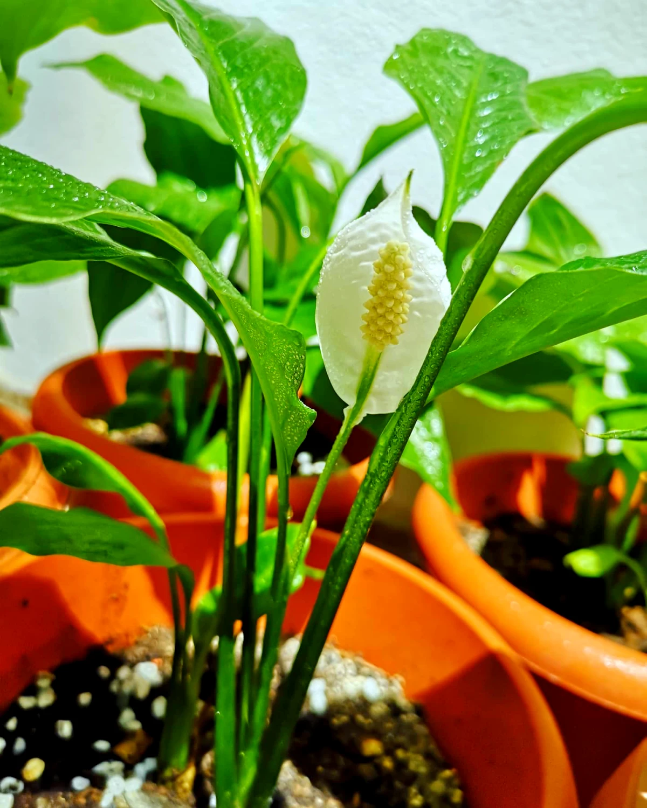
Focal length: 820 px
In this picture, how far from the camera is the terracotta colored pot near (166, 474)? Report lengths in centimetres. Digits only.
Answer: 40.4
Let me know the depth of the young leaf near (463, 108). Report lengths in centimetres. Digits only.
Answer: 28.7
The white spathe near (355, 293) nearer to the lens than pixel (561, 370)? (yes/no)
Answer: yes
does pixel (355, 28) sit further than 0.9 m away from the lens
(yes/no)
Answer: no
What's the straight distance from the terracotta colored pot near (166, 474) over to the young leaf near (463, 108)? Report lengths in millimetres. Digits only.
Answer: 221
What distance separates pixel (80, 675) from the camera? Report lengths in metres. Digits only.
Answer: 0.346
